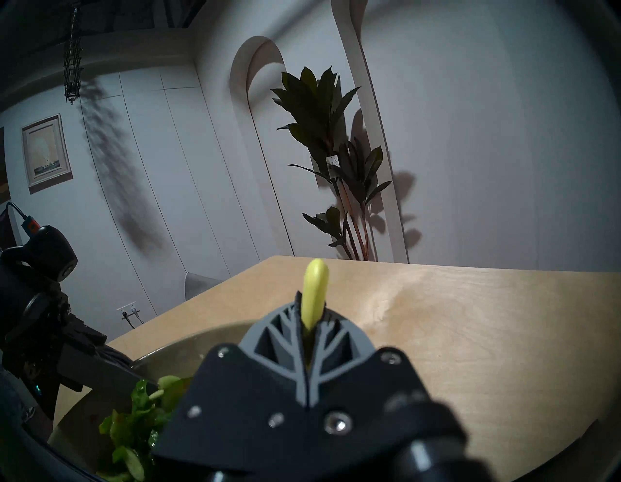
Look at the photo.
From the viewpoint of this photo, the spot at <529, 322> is 0.7 ft away.
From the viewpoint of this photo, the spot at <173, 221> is 7.1 ft away.
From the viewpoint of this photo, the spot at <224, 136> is 7.7 ft away.
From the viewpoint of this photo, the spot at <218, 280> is 7.7 ft away.
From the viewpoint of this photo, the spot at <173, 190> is 7.0 ft away.
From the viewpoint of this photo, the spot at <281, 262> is 2.1 ft away.
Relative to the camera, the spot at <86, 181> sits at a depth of 5.4 ft.
